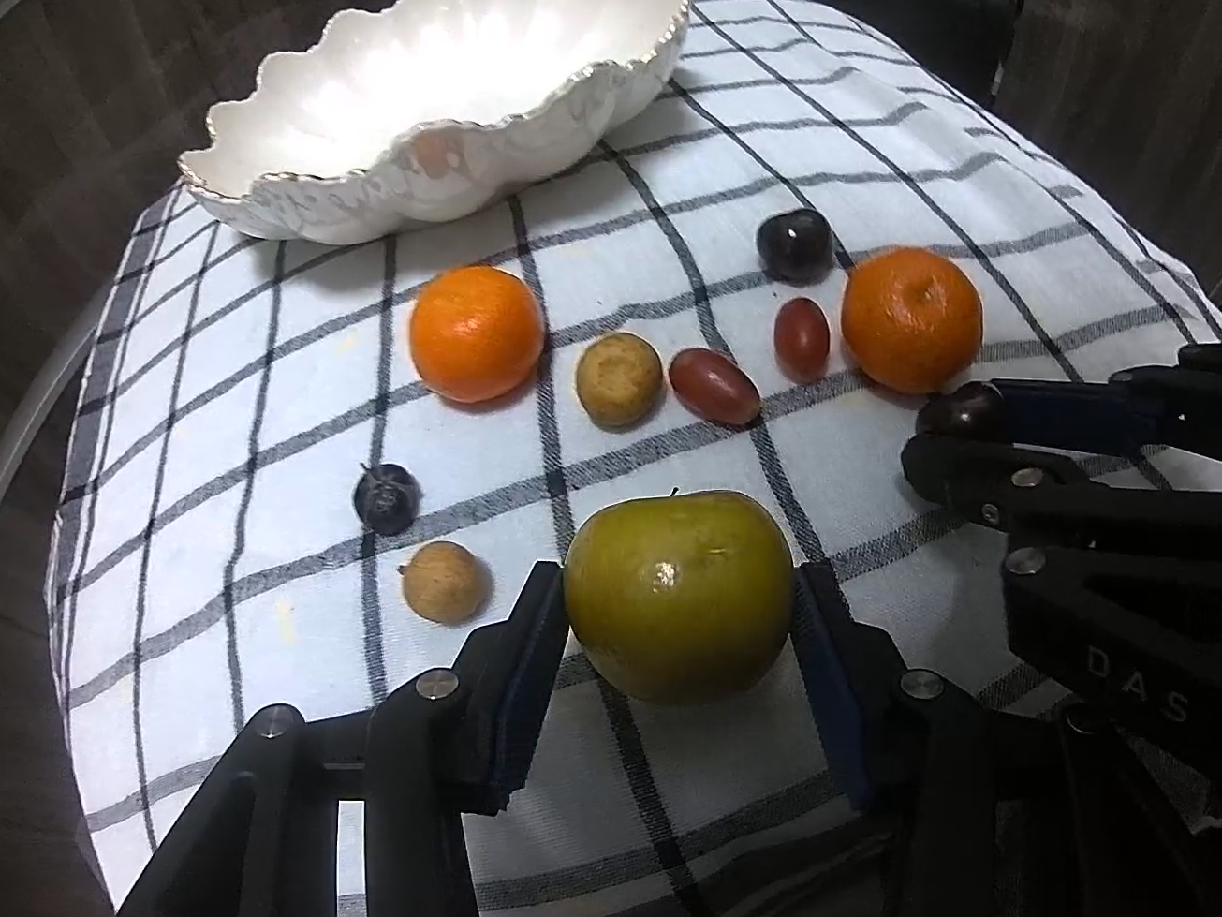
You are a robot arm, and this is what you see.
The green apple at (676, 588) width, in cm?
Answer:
4.3 cm
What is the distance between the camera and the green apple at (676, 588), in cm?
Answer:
9.7 cm
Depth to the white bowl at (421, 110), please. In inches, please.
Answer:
11.6 in
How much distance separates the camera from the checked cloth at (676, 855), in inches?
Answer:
4.4 in
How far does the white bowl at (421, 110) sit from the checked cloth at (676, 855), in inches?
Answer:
15.3 in
